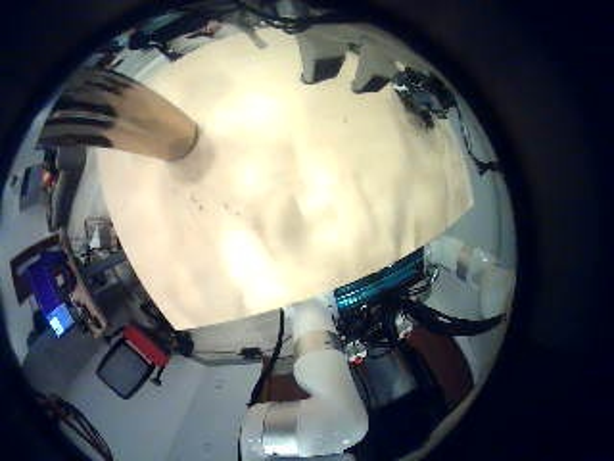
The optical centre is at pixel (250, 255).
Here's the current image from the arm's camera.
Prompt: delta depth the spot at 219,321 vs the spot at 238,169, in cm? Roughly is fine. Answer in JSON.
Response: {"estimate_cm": 13}

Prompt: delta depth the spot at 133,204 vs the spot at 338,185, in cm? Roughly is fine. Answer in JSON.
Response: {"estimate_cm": 7}

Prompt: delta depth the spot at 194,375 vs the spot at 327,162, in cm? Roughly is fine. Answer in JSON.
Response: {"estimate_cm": 115}

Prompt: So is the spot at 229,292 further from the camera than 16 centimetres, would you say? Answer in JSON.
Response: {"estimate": true}

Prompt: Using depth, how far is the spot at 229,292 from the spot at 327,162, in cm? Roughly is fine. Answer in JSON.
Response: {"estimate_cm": 34}

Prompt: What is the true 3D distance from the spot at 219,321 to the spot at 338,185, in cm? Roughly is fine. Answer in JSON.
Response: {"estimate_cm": 42}

